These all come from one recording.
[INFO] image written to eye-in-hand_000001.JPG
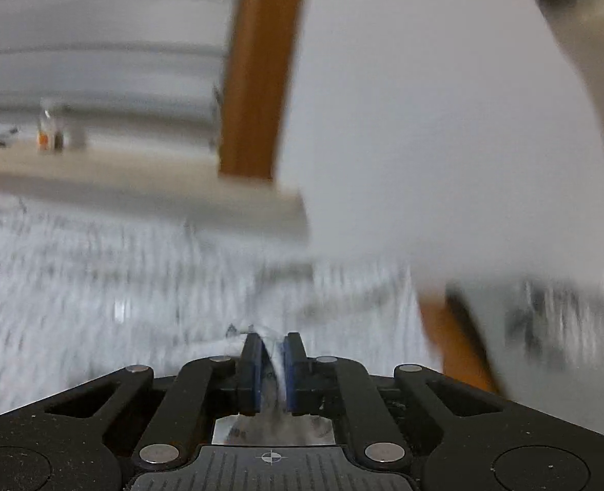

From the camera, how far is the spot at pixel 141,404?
0.071 m
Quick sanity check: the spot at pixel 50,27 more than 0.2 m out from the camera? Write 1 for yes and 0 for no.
1
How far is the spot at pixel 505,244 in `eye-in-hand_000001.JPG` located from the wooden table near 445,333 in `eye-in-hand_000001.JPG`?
0.196 m
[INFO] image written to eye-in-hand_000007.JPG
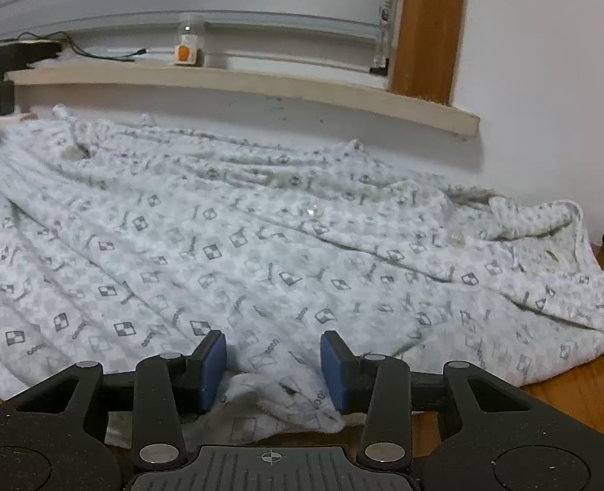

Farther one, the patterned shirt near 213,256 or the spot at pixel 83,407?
the patterned shirt near 213,256
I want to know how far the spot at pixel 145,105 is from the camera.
0.531 m
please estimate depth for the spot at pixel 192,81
0.460 m
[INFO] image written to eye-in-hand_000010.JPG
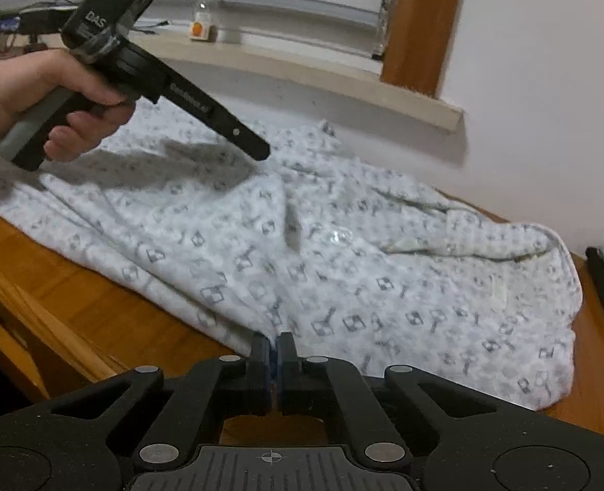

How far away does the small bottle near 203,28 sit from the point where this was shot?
0.532 m
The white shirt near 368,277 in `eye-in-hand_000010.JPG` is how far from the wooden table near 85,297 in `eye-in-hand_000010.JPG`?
0.186 m
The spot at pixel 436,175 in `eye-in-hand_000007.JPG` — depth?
0.428 m
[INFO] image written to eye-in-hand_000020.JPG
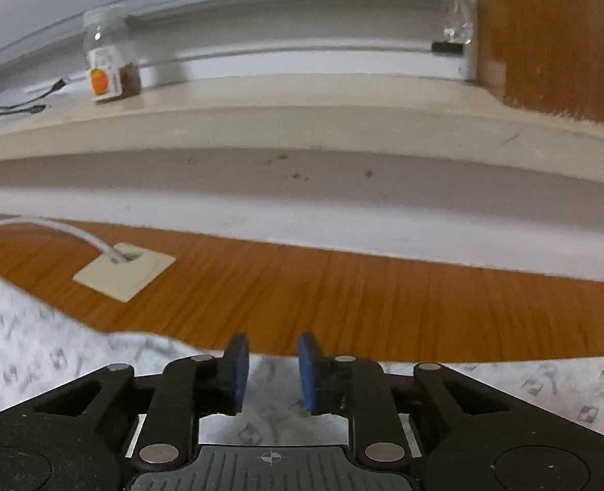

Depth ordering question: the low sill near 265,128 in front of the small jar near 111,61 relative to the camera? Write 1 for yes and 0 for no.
1
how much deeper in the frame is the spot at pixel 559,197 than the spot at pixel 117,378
0.130 m
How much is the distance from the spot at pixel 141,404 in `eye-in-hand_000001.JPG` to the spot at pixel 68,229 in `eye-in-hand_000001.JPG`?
0.498 m
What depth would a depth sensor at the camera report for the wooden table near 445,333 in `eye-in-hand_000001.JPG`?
0.434 m
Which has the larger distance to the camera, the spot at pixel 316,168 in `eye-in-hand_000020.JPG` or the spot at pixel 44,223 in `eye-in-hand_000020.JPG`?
the spot at pixel 44,223 in `eye-in-hand_000020.JPG`
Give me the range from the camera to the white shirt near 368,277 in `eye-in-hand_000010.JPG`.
0.265 m
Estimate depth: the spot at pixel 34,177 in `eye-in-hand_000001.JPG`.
0.496 m
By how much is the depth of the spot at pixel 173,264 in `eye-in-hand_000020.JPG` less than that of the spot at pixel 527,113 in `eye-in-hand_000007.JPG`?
0.136 m
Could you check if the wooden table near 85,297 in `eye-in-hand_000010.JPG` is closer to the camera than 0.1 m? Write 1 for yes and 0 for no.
0
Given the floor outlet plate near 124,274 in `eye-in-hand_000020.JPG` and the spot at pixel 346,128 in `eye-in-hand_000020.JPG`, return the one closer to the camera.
the spot at pixel 346,128 in `eye-in-hand_000020.JPG`
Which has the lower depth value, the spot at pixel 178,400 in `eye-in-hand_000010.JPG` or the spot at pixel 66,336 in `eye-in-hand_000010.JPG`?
the spot at pixel 178,400 in `eye-in-hand_000010.JPG`
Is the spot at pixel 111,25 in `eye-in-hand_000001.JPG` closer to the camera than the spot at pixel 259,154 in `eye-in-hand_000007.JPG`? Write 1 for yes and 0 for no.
0
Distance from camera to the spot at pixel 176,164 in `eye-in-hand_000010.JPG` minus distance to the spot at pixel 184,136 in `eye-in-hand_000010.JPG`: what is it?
-0.067 m
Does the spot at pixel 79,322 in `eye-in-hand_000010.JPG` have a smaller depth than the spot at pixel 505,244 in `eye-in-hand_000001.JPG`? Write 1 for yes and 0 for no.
1
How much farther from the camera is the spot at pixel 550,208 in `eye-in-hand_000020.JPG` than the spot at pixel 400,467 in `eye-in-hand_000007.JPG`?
0.159 m
